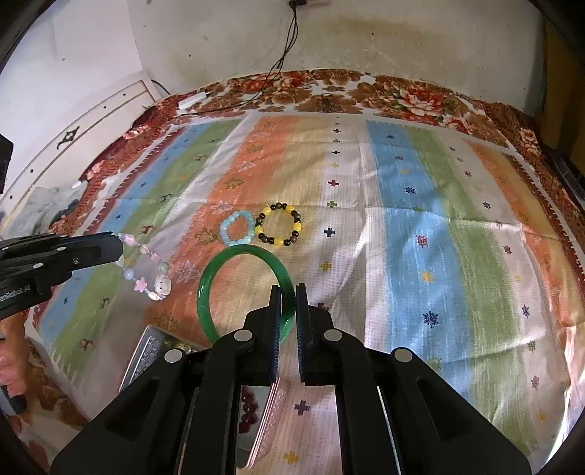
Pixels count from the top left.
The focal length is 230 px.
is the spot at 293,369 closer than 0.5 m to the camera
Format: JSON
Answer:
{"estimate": true}
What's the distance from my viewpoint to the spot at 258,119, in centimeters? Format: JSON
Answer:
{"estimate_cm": 62.2}
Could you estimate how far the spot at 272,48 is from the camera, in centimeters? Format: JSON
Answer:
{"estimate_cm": 71.2}
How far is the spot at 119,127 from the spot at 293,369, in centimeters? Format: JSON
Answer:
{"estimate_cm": 122.9}
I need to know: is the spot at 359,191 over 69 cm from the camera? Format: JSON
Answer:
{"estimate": false}
